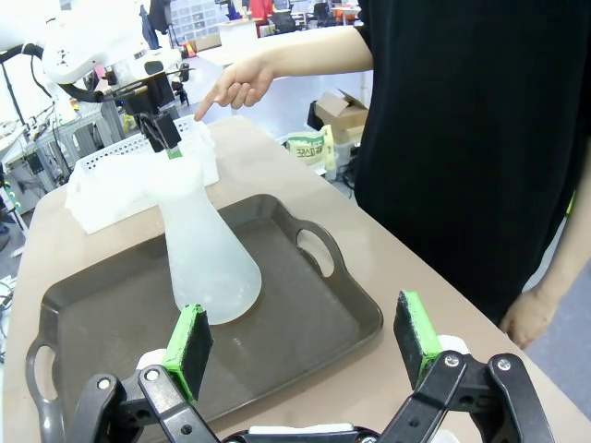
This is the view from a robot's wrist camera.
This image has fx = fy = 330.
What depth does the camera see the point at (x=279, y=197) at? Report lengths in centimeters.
Around 52.9 centimeters.
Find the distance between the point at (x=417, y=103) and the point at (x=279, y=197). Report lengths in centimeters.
roughly 25.7 centimeters
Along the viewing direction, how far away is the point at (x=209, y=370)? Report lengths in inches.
Around 12.3 inches.
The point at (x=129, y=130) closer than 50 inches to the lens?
no
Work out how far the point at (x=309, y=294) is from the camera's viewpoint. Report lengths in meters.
About 0.373 meters.
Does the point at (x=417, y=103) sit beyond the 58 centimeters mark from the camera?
no
